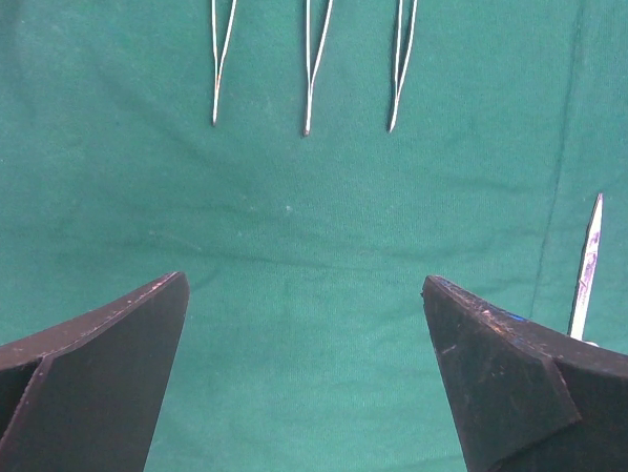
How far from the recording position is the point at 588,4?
274 mm

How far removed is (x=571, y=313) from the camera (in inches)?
11.75

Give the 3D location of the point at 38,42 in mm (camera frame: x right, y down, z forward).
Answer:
(-144, -101, 210)

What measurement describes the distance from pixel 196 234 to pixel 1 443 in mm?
180

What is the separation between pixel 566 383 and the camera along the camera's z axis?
6.9cm

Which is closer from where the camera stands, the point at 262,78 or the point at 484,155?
the point at 262,78

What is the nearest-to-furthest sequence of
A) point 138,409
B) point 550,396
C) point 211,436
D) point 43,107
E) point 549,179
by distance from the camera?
point 550,396, point 138,409, point 43,107, point 211,436, point 549,179

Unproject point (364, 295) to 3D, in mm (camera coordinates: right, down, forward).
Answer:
(32, 38, 263)

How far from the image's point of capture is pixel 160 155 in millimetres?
228

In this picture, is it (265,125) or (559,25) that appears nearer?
(265,125)

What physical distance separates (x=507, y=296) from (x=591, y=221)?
83 millimetres

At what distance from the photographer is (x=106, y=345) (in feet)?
0.297

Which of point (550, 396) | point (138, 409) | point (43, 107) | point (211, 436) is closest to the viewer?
point (550, 396)

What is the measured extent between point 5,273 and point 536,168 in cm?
33.1

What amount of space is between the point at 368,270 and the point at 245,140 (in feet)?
0.360

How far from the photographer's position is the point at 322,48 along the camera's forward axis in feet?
0.790

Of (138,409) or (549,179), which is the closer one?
(138,409)

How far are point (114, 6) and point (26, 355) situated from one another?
20.9 cm

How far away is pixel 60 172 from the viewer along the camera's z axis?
8.61 inches

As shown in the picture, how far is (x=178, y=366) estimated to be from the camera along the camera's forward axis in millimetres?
244

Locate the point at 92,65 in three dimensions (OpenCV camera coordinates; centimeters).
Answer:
(-11.8, -9.1, 21.6)

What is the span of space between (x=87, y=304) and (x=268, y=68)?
0.169m

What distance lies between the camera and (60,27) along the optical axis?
0.693 feet
